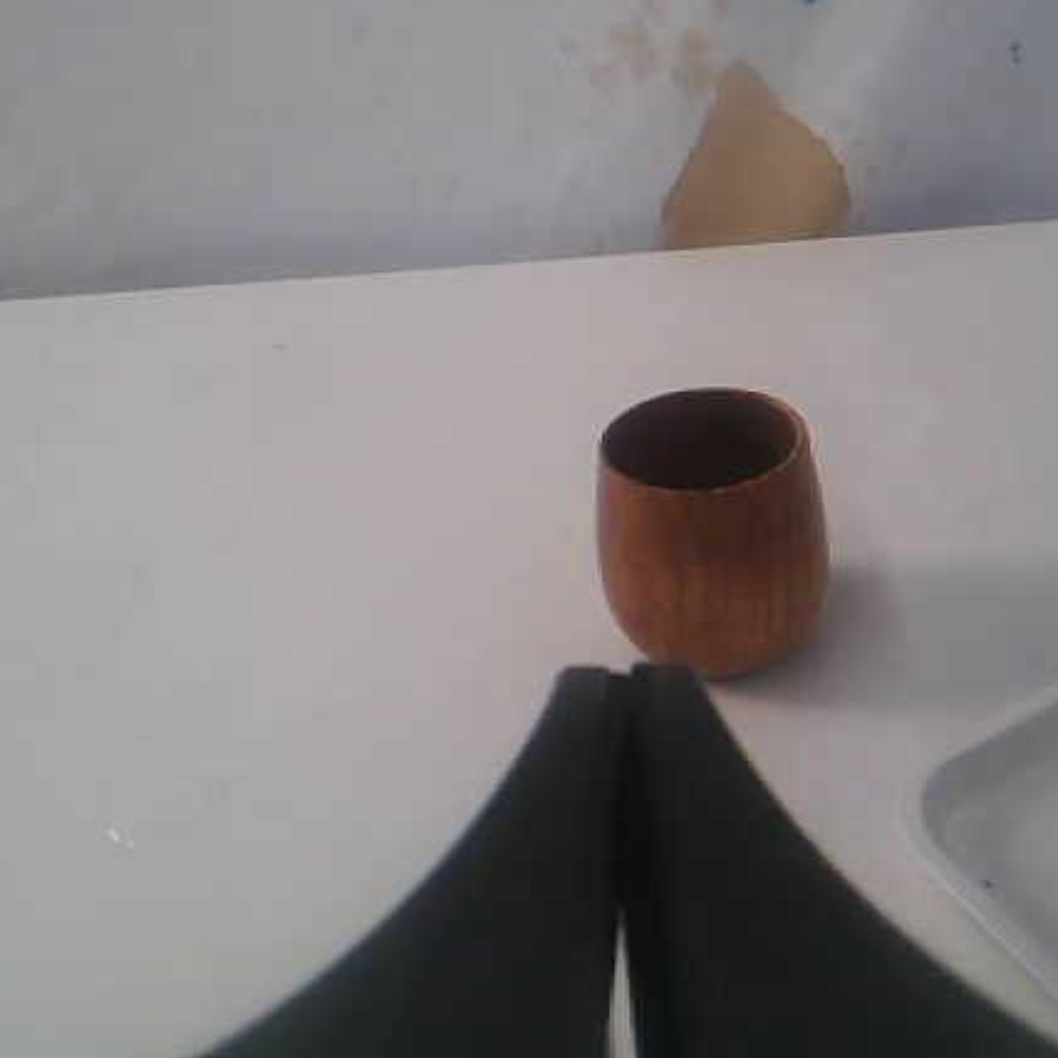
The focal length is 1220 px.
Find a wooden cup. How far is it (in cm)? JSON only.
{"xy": [712, 511], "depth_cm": 35.8}
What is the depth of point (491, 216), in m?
0.74
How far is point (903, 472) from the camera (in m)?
0.49
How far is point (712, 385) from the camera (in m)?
0.57
